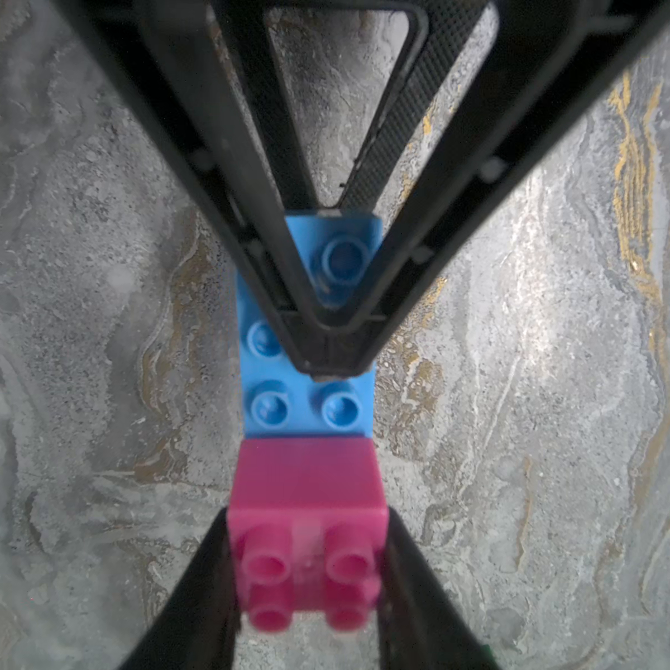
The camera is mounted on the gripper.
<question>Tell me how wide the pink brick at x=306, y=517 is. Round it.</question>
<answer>3 cm.</answer>
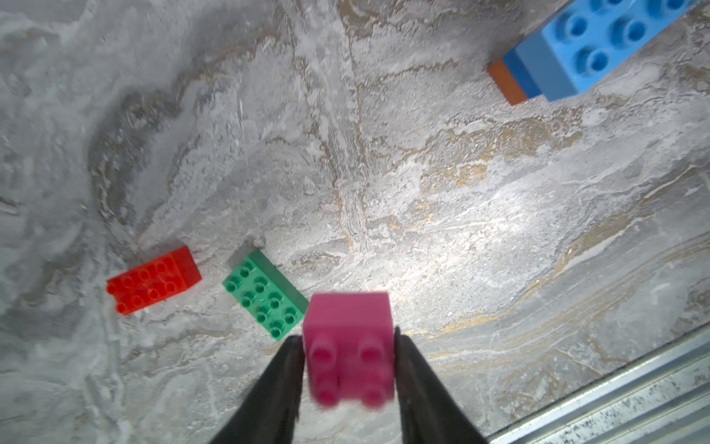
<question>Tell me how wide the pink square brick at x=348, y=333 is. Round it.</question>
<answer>3 cm.</answer>
